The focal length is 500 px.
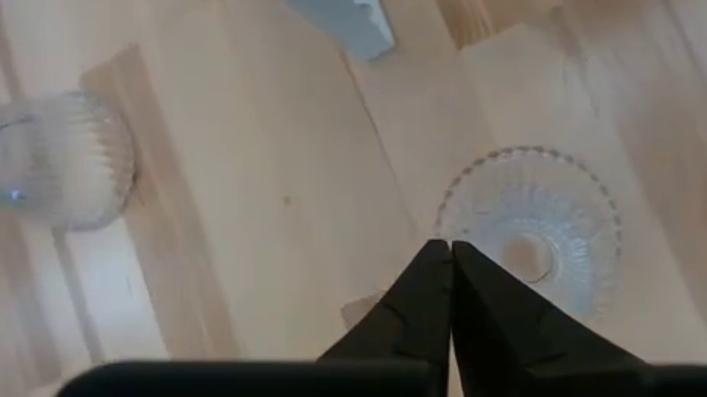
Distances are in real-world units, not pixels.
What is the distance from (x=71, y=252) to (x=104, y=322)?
3.7 centimetres

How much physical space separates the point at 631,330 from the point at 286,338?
0.133 meters

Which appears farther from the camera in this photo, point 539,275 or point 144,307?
point 144,307

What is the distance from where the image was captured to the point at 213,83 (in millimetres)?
229

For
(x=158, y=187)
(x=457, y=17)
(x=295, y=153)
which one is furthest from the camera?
(x=158, y=187)

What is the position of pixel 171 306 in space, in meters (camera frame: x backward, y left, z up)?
(-0.232, 0.080, -0.048)

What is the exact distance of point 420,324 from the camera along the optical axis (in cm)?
6.8

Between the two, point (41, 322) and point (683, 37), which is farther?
point (41, 322)

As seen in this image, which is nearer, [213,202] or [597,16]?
[597,16]

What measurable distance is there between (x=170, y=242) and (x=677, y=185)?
20.9 centimetres

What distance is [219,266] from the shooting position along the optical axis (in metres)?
0.225

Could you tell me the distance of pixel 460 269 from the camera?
3.42 inches

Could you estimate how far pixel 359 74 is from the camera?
8.08 inches

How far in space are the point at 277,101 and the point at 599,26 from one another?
13.3 centimetres

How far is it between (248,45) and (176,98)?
42mm

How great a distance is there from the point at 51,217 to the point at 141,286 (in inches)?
2.34

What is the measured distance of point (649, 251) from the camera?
0.165m

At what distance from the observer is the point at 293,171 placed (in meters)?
0.214

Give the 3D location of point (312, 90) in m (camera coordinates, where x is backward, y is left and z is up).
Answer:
(-0.213, 0.017, 0.046)

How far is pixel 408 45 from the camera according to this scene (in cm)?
19.8

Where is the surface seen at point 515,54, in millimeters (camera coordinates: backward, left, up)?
(-183, -62, 55)

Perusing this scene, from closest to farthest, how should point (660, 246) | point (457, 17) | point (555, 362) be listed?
point (555, 362) < point (660, 246) < point (457, 17)

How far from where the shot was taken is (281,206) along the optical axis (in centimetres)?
21.6
